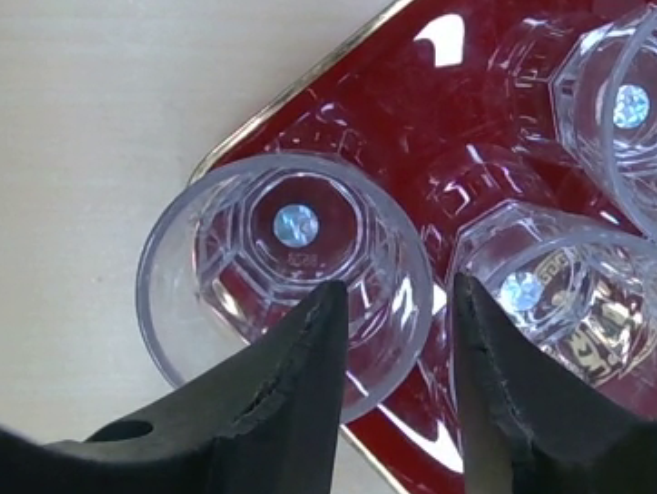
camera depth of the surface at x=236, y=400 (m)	0.088
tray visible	yes
